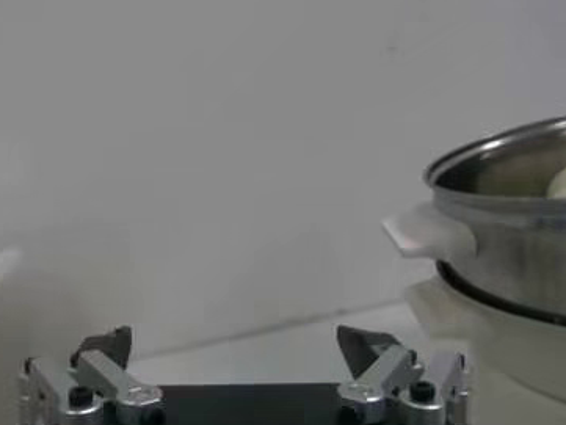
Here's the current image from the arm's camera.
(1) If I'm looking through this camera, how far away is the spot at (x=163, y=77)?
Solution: Roughly 0.66 meters.
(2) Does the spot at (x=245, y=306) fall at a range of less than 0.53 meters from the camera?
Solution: No.
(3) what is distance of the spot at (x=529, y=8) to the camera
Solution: Roughly 0.67 meters.
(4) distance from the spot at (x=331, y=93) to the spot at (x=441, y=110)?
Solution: Roughly 0.14 meters.
